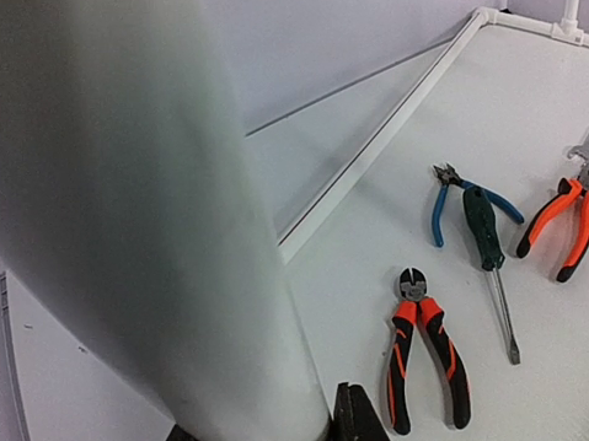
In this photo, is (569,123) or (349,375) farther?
(569,123)

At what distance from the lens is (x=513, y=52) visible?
2.160 feet

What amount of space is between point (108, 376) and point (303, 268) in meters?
0.225

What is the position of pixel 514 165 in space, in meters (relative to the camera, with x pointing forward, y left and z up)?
(0.473, -0.276, 0.066)

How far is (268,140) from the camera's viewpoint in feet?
1.898

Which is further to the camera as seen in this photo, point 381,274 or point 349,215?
point 349,215

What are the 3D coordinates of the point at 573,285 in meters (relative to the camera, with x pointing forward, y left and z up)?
(0.351, -0.276, -0.068)

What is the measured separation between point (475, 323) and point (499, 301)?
35mm

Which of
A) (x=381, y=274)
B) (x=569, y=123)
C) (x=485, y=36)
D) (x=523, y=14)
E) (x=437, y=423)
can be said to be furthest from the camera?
(x=523, y=14)

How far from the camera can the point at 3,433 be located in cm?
31.0

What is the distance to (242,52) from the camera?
546 mm

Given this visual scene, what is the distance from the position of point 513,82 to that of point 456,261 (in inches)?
14.94

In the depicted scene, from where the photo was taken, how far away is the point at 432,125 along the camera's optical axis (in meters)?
0.546

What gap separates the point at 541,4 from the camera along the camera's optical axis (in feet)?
2.444

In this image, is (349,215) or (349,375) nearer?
(349,375)

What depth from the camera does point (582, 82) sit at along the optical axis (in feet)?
1.871

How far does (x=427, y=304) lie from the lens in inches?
14.07

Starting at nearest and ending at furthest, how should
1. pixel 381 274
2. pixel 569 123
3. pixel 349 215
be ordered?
pixel 381 274 → pixel 349 215 → pixel 569 123

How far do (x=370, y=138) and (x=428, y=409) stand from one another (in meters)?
0.332

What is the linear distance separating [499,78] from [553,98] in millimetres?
98

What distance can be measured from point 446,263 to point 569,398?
7.07 inches

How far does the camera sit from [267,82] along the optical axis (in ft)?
1.964

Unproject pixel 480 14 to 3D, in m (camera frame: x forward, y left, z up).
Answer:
(0.731, -0.385, 0.417)
